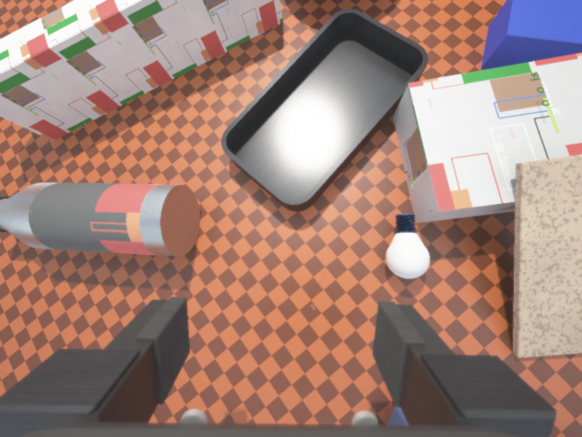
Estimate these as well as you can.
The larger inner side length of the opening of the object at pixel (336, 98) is 15.8 cm.
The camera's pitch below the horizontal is 76°.
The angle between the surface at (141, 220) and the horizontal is 12°.
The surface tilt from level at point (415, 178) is 90°.
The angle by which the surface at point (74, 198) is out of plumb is 70°.
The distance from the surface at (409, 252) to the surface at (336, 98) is 14.3 cm.
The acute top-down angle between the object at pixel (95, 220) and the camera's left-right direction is 3°.
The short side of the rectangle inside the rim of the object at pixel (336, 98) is 8.4 cm.
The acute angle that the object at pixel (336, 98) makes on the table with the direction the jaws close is 49°.
